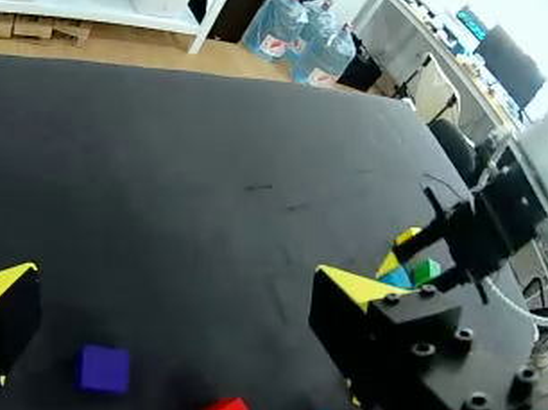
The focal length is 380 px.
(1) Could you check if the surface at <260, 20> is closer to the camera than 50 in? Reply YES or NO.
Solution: NO
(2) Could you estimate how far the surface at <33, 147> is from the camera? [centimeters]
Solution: 27.9 cm, roughly.
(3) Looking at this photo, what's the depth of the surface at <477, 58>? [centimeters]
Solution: About 261.6 cm from the camera.
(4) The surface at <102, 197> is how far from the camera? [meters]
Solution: Depth: 0.301 m.
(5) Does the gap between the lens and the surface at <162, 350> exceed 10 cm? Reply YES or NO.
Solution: YES
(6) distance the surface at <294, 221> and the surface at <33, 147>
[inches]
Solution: 11.2 in or so.
